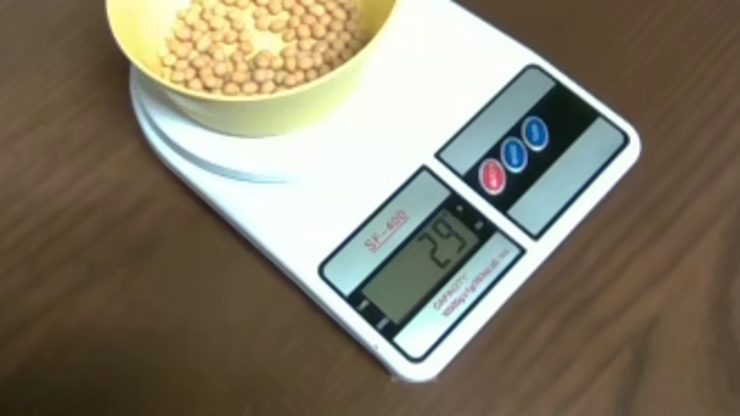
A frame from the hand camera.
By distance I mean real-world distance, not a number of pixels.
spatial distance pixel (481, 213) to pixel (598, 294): 5.8 cm
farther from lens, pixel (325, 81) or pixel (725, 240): pixel (725, 240)
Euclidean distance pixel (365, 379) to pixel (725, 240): 16.3 cm
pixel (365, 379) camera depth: 29.4 cm
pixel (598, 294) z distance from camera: 31.6 cm
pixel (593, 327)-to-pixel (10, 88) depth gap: 5.0 cm
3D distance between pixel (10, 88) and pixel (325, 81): 19.7 cm
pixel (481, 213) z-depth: 31.3 cm
